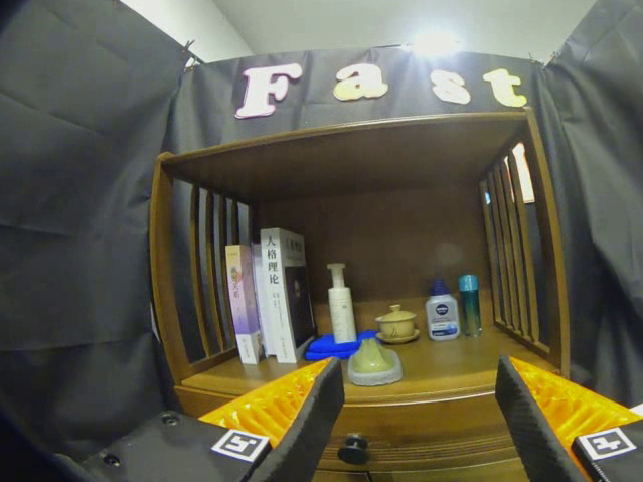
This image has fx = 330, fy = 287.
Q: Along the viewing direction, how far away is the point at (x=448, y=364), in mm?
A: 446 mm
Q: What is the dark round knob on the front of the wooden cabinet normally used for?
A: It is used as a handle for pulling open the part it is attached to.
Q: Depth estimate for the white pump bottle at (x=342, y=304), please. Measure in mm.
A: 634 mm
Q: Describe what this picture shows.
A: A gripper with orange-yellow fingers faces a wooden shelf holding books, bottles, a lidded cup and a few other items, with dark cloth around it and letters spelling "Fast" above.
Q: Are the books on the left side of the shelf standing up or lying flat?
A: Standing up
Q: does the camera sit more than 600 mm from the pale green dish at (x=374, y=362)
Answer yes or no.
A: no
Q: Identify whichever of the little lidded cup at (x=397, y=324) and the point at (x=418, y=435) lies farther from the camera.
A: the little lidded cup
